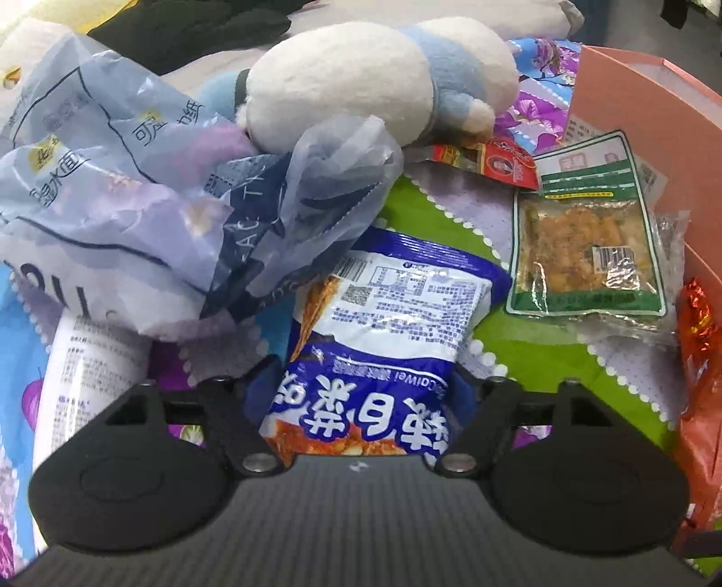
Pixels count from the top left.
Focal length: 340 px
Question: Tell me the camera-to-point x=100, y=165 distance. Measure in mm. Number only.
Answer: 140

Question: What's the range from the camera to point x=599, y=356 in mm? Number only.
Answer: 152

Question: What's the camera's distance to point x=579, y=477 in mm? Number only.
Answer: 49

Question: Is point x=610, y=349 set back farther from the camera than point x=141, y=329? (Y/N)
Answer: Y

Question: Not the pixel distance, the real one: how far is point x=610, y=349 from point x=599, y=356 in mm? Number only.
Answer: 10

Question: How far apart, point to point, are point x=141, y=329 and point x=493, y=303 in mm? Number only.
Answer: 166

